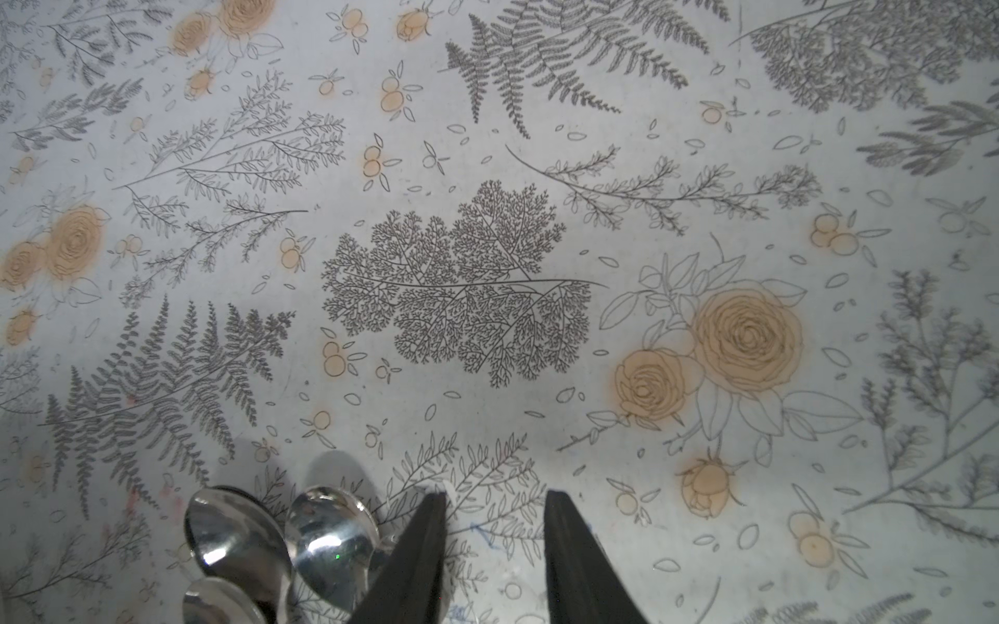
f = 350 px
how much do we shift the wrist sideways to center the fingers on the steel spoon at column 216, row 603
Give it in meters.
About 0.115 meters left.
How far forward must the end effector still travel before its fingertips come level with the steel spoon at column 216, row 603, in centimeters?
Still 1.5 centimeters.
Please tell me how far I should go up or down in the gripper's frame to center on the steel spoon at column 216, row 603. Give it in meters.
Go 0.077 meters down.
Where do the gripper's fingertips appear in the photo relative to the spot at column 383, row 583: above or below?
The gripper's fingertips appear above the spot at column 383, row 583 in the photo.
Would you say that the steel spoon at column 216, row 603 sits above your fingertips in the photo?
No.
